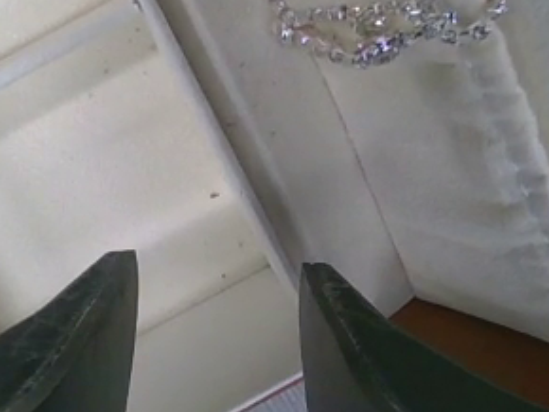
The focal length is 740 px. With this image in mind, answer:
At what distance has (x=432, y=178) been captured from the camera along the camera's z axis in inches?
5.48

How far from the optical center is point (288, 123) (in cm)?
15.4

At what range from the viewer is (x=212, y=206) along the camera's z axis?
208 mm

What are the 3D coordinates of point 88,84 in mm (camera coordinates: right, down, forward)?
(-49, -32, 191)

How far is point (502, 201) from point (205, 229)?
10.2cm

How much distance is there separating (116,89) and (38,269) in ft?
0.179

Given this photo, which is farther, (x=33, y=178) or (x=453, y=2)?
(x=33, y=178)

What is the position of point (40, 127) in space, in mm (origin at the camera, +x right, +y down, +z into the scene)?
(-62, -21, 191)

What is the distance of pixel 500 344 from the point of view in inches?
5.70

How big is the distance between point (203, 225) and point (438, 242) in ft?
0.260

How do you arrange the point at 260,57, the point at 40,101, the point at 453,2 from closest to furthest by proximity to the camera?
the point at 453,2 → the point at 260,57 → the point at 40,101

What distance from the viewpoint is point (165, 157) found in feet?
0.661

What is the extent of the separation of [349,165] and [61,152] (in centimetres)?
8.1

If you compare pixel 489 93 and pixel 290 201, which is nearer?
pixel 489 93

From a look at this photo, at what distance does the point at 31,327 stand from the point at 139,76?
104 mm

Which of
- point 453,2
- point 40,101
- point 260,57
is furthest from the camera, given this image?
point 40,101

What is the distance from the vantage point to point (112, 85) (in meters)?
0.192

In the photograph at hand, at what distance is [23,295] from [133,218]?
0.123ft

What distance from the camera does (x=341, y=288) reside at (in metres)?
0.126

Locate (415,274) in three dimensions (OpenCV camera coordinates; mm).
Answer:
(31, 15, 165)

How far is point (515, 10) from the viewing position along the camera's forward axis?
0.100 meters

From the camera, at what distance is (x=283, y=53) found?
148 mm
